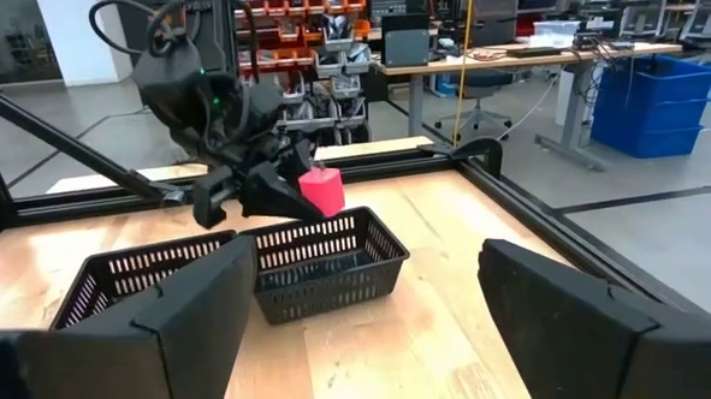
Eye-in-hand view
I need to line up with the small red block. How far sideways? Report lengths in cm. Leave out the unit. Count right as positive.
-1.7
How much farther forward along the gripper's pointing direction is the small red block than the fingertips? Report lengths in cm. Leave out the unit.
24.7
